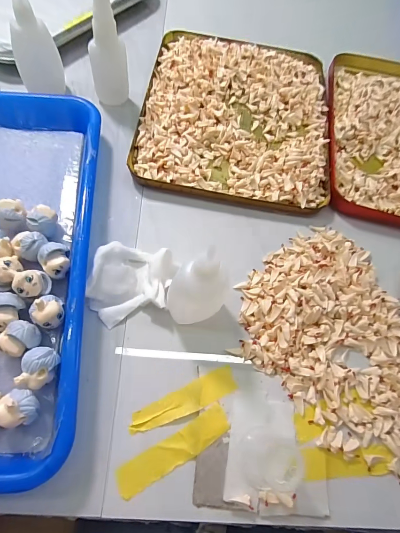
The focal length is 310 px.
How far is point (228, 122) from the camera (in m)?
0.330
